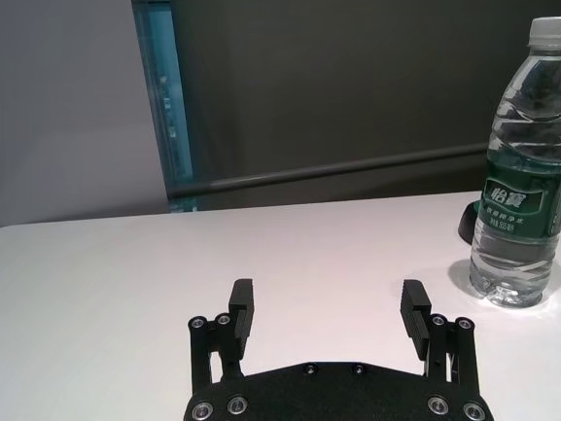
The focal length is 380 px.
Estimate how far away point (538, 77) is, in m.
0.264
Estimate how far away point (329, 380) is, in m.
0.101
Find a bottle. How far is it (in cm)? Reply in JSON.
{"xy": [537, 136], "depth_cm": 27.2}
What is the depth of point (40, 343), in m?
0.305
